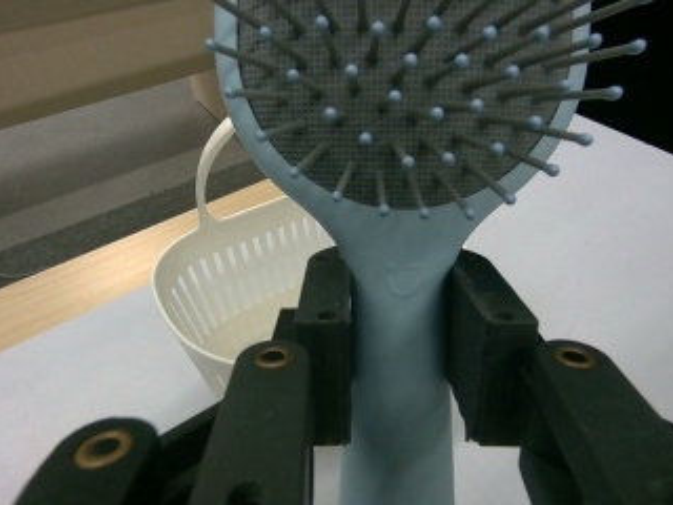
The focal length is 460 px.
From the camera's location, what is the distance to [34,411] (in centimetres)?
29.4

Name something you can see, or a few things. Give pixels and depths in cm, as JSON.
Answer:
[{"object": "light blue hairbrush", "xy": [400, 135], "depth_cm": 8.1}, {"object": "white slotted basket", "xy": [217, 289], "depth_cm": 27.7}]

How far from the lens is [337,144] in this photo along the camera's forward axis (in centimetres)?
8.3

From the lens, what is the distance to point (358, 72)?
7.9cm

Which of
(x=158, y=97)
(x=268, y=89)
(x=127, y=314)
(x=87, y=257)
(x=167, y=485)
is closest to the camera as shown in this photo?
(x=167, y=485)

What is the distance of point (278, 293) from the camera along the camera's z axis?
12.20 inches

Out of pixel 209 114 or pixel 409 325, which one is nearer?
pixel 409 325

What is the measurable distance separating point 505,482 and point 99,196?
1721 millimetres

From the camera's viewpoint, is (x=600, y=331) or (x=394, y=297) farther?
(x=600, y=331)

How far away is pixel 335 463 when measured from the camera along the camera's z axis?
258mm

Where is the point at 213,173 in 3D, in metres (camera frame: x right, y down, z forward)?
(-0.457, -0.295, 1.725)

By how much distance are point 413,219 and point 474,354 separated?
26 millimetres

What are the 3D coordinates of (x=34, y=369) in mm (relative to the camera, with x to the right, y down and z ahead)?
(-204, 79, 317)

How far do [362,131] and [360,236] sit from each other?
19mm

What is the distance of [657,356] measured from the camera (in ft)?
0.94

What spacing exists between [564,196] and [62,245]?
1517 millimetres

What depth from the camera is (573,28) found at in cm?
7.2

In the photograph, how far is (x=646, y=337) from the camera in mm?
298
